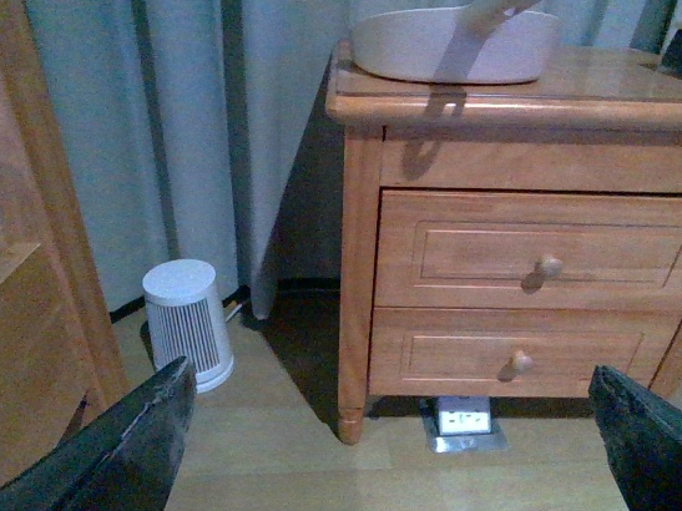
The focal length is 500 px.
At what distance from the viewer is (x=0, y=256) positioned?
476mm

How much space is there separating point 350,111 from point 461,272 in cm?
23.0

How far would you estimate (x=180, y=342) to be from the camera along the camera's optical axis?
2.595 ft

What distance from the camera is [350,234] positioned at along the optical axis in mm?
547

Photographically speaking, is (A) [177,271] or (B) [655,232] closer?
(B) [655,232]

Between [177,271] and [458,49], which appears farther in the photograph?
[177,271]

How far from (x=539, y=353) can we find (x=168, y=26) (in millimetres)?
676

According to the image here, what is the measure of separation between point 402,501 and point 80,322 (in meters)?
0.46

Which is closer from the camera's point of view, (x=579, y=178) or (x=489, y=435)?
(x=579, y=178)

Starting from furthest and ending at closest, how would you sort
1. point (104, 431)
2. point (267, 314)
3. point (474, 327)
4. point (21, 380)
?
point (267, 314) → point (474, 327) → point (21, 380) → point (104, 431)

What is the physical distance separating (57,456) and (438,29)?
0.49 meters

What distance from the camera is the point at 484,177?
0.52 m

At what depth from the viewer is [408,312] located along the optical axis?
24.04 inches

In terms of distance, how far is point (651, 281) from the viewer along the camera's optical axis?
58.2 centimetres

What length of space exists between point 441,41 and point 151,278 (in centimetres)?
56.7

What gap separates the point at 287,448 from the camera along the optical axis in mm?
727

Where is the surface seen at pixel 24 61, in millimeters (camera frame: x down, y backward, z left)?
(-188, -491, 308)

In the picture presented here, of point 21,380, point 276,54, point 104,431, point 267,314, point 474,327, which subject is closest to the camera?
point 104,431

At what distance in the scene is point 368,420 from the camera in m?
0.77

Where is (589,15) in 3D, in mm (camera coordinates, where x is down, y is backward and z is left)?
(-370, -771, -383)

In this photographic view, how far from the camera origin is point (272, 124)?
805 millimetres

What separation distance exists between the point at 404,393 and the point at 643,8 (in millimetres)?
678

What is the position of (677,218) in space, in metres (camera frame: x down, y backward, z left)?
(-0.040, -0.539, -0.370)
